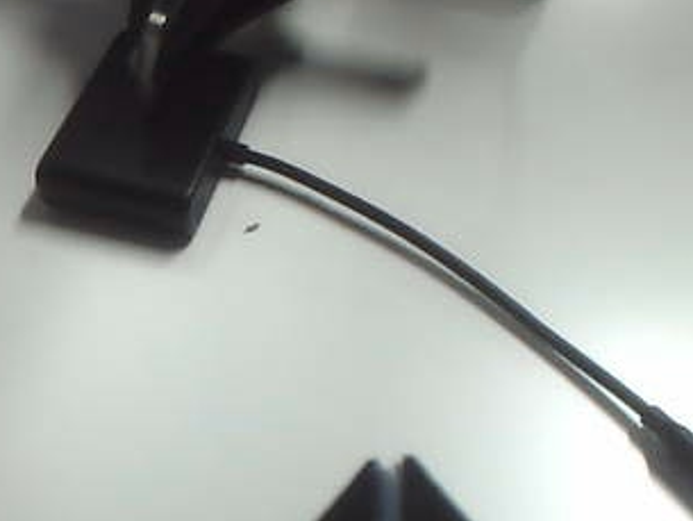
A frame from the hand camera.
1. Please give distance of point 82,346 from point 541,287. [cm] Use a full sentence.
In the real scene, point 82,346 and point 541,287 are separated by 14.4 centimeters, point to point.
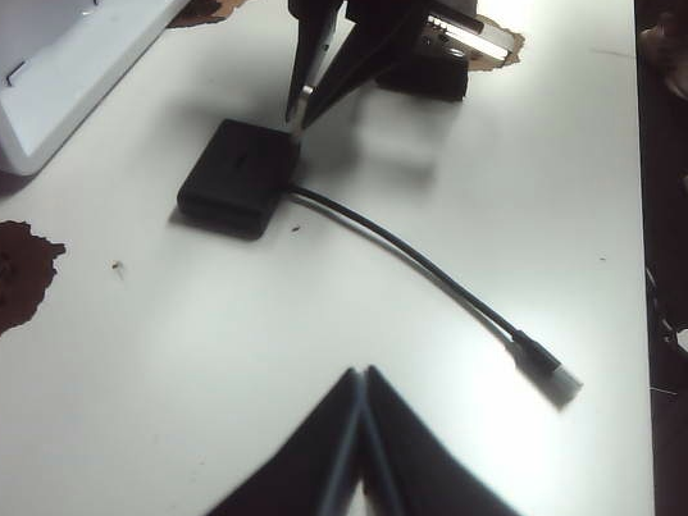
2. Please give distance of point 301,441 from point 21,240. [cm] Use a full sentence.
In the real scene, point 301,441 and point 21,240 are separated by 32.6 centimeters, point to point.
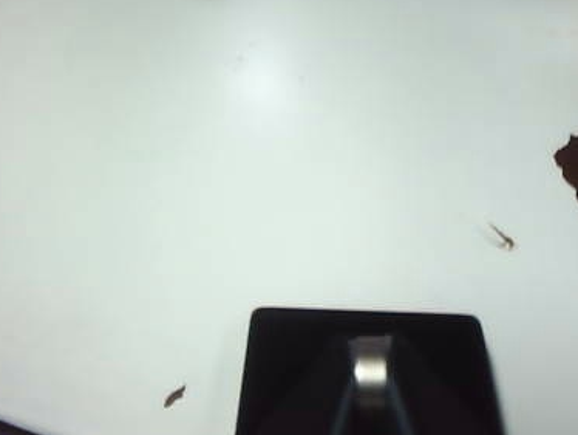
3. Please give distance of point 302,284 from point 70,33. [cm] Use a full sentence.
In the real scene, point 302,284 and point 70,33 are separated by 15.6 centimeters, point to point.
